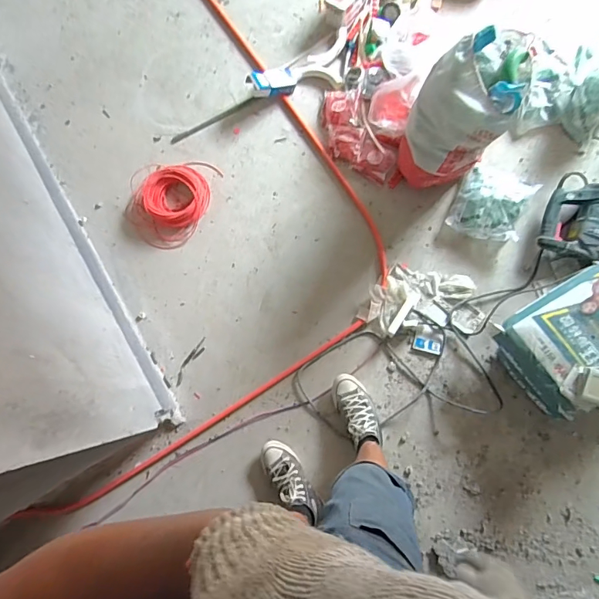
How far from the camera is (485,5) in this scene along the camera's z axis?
163.5 centimetres

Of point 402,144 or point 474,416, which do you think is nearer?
point 474,416

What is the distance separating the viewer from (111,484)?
1381 mm

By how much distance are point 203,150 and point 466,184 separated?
0.94m

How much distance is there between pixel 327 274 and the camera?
4.831 ft

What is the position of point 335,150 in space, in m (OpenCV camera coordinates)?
(0.128, -0.528, 1.540)

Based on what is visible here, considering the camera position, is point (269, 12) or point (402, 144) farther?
point (269, 12)

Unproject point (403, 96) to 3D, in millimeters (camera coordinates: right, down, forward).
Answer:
(344, -671, 1434)

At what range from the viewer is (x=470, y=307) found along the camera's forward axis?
142.7 cm

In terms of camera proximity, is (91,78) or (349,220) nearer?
(349,220)

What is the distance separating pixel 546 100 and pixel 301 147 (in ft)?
2.87

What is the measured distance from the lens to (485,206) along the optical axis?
56.04 inches

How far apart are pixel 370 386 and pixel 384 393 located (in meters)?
0.05

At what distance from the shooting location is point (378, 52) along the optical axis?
157.3 cm

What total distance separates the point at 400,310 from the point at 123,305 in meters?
0.94

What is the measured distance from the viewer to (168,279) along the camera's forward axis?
60.12 inches

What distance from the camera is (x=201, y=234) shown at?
153.7cm

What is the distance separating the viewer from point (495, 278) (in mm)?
1448

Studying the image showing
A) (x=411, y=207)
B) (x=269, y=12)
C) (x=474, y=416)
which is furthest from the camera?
(x=269, y=12)

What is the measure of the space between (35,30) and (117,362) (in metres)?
1.52

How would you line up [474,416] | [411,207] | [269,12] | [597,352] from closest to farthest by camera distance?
[597,352] < [474,416] < [411,207] < [269,12]

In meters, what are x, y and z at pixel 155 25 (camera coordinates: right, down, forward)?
(-0.575, -1.097, 1.731)

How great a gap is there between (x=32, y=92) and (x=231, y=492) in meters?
1.69
